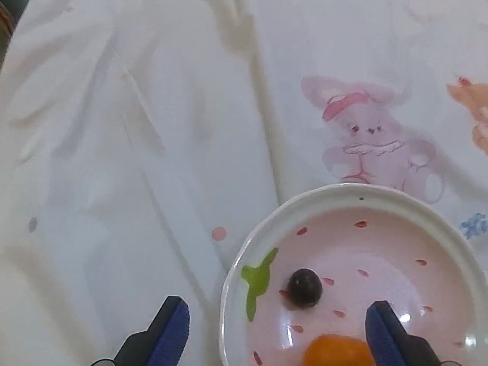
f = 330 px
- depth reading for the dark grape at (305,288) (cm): 20.7
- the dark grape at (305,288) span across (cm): 2.5
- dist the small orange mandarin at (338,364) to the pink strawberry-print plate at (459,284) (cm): 12.3
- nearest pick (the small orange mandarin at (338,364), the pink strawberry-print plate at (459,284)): small orange mandarin
